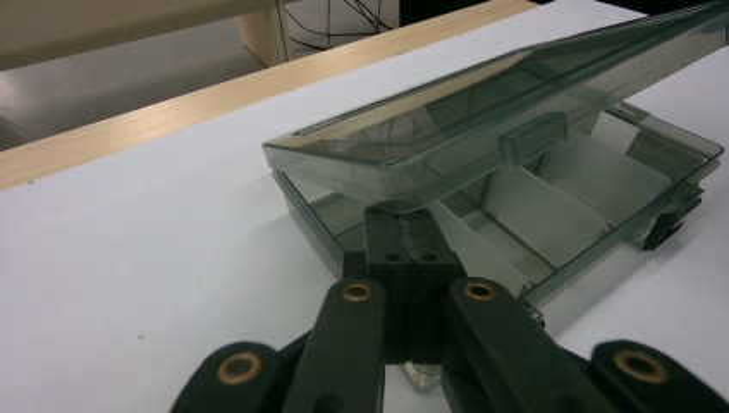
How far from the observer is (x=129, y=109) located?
1.59 meters

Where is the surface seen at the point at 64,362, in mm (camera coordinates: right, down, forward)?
(-134, 69, 165)

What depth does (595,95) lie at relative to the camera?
111 mm

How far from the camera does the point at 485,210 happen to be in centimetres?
21.6

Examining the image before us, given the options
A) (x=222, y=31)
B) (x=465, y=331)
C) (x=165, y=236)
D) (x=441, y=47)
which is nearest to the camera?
(x=465, y=331)

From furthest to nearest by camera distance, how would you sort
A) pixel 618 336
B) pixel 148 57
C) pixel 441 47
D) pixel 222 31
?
pixel 222 31
pixel 148 57
pixel 441 47
pixel 618 336

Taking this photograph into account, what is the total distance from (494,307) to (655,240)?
0.582ft

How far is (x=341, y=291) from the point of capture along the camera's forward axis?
2.84 inches

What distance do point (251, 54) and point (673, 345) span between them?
6.895ft

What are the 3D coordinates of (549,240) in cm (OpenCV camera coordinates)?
(9.1, 1.6, 18.2)

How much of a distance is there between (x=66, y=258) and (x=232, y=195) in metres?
0.10

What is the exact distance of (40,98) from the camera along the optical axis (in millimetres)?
1661

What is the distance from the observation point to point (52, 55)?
119.3 centimetres

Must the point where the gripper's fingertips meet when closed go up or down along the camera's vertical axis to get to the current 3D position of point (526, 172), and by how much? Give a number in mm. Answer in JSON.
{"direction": "up", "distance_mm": 24}

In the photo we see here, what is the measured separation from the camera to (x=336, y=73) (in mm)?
396

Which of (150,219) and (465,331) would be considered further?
(150,219)

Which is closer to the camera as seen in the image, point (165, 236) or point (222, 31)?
point (165, 236)

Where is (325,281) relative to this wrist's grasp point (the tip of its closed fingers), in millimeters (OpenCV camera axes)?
(-29, 31, 77)

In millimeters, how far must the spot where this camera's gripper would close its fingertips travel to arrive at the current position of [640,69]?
96

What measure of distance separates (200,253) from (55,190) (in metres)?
0.13

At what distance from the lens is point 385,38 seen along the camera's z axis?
45.3cm

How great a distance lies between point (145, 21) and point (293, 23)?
0.99 meters

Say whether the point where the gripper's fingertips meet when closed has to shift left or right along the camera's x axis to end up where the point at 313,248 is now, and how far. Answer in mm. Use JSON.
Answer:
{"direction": "left", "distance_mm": 37}

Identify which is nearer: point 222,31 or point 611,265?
point 611,265

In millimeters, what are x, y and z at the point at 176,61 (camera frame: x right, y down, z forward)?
(-966, -748, 1906)

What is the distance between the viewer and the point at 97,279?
0.641ft

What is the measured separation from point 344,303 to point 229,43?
7.539ft
